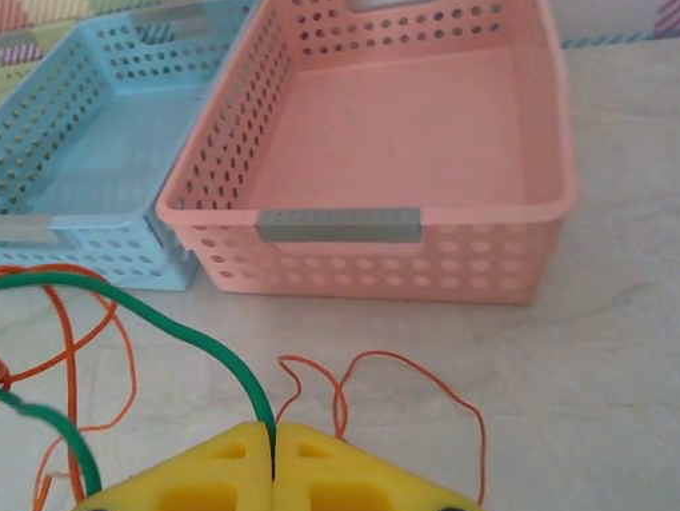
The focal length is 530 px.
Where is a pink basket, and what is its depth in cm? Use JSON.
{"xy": [379, 152], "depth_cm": 39.7}
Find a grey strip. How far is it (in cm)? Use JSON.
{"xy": [280, 226], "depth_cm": 25.9}
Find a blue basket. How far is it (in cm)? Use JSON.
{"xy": [55, 180], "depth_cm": 49.6}
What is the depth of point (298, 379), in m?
0.29
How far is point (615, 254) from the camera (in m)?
0.29
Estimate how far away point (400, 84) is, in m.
0.45
